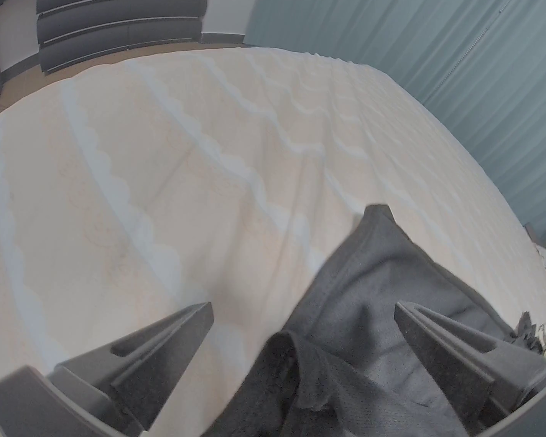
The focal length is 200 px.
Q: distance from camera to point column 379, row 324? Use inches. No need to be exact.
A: The depth of point column 379, row 324 is 4 inches.
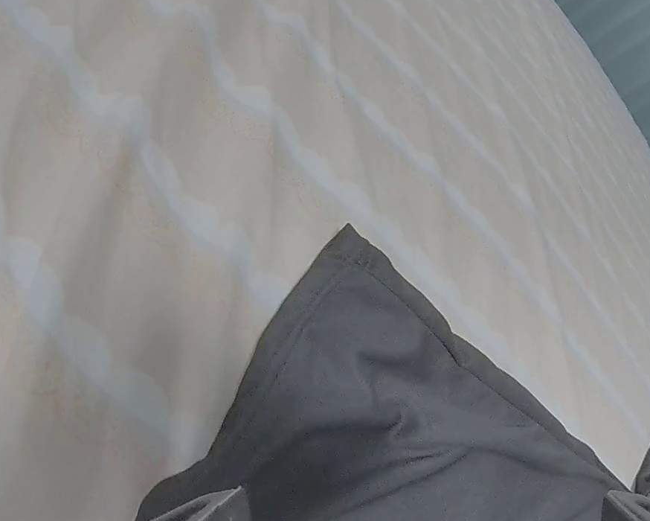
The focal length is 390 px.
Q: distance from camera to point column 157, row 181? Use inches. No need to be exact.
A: The depth of point column 157, row 181 is 7 inches.
